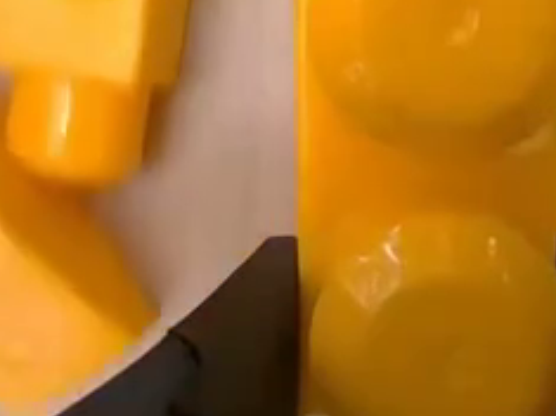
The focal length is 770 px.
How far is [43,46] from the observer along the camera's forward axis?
0.14 metres

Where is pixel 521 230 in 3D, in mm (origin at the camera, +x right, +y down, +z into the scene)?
(26, 2, 79)

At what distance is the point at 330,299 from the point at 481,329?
0.01 meters

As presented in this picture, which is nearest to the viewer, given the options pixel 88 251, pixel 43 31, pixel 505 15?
pixel 505 15

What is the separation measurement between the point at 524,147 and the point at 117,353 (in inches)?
4.24

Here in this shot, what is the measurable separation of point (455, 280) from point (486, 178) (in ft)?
0.04

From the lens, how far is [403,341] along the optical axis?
7.2 cm

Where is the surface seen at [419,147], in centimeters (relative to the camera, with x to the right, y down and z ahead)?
(1.4, -0.6, 7.4)

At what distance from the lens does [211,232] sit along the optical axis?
0.576 feet

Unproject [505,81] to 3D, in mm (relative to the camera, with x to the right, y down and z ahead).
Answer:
(20, -11, 67)

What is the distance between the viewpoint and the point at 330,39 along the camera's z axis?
0.07m

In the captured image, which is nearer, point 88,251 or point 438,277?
point 438,277

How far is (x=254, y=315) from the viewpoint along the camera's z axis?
0.08 m

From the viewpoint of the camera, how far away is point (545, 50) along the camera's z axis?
0.217 ft

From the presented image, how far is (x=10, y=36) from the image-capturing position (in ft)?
0.46

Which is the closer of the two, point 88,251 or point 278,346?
point 278,346

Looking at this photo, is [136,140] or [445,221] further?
[136,140]

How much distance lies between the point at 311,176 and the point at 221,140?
94 millimetres

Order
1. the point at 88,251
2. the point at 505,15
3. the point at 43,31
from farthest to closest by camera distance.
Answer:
the point at 88,251
the point at 43,31
the point at 505,15

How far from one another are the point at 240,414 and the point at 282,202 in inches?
4.33

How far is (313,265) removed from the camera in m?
0.08

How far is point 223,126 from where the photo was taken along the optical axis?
6.76 inches
